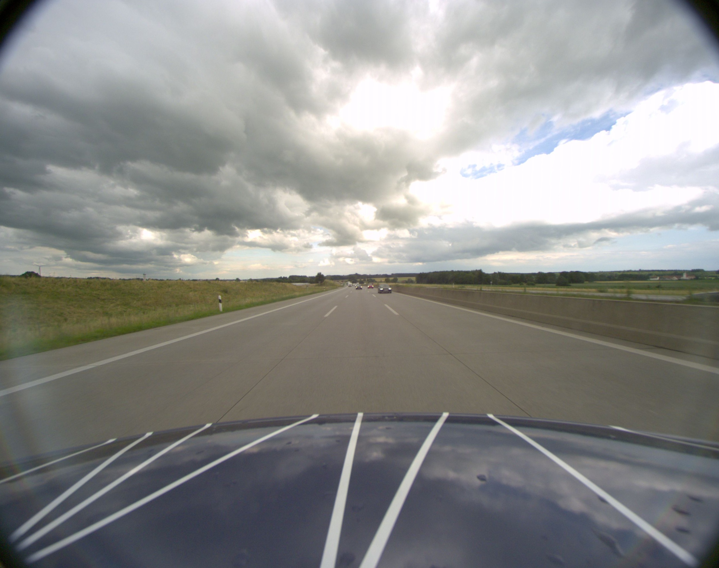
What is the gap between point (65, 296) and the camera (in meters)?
24.4

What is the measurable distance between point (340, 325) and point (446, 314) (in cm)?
542

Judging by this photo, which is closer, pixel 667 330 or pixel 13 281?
pixel 667 330

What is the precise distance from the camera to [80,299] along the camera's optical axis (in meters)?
25.1

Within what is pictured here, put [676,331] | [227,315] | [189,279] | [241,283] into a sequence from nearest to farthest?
1. [676,331]
2. [227,315]
3. [189,279]
4. [241,283]

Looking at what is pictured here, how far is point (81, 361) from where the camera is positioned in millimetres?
6211

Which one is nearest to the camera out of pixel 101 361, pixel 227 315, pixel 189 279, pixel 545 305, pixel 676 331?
pixel 676 331

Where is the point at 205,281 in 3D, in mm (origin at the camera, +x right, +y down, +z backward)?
(-33245, -1090, -54047)

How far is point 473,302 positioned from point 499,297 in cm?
271

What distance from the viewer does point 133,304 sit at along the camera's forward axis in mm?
28928

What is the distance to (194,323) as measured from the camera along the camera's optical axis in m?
12.3

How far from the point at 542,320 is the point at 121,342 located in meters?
14.0

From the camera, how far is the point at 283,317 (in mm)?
13504

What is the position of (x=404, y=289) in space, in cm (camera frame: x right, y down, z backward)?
(625, 33, -3638)

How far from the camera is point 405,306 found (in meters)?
16.9

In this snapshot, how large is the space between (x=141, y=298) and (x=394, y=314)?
34829 millimetres

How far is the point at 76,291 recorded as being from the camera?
26.3 metres

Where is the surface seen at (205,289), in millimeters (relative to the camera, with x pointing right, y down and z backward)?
(-29825, 419, -48421)

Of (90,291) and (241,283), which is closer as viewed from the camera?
(90,291)

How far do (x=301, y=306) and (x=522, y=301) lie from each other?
15053 millimetres

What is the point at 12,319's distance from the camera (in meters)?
18.2

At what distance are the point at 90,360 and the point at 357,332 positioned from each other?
701 cm

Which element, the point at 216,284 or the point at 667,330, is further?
the point at 216,284
